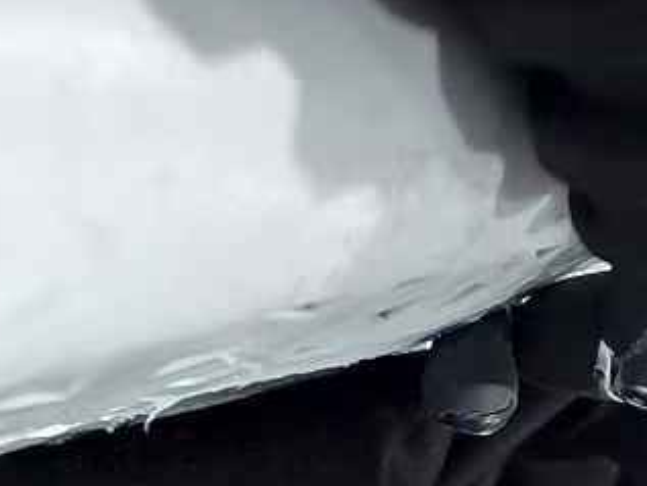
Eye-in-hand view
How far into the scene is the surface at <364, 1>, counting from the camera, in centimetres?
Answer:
5.3 centimetres
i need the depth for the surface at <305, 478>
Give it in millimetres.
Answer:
91 millimetres
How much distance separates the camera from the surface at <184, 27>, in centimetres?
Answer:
4.7 centimetres
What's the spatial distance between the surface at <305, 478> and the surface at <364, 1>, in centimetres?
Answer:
6.8 centimetres
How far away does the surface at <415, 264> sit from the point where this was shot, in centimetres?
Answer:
7.2 centimetres
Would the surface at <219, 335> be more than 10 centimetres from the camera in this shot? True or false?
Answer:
false
